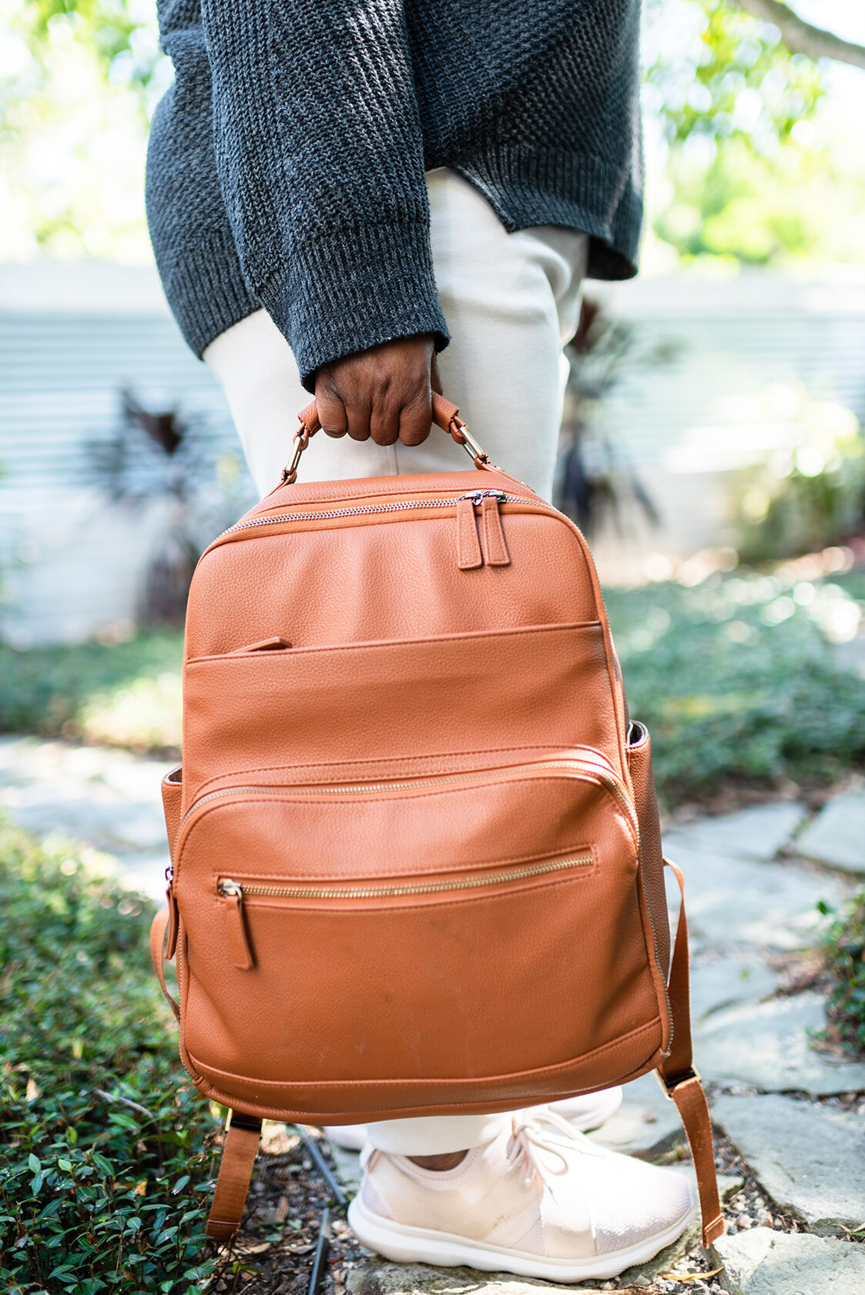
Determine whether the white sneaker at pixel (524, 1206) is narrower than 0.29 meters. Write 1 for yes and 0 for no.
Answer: 1
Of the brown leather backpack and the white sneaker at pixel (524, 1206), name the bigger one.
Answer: The brown leather backpack
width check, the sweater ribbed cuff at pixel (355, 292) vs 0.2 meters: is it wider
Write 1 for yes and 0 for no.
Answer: 0
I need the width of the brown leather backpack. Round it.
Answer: 0.31 meters
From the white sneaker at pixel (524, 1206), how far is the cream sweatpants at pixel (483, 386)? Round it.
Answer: 0.59 meters
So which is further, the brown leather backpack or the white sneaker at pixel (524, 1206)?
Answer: The white sneaker
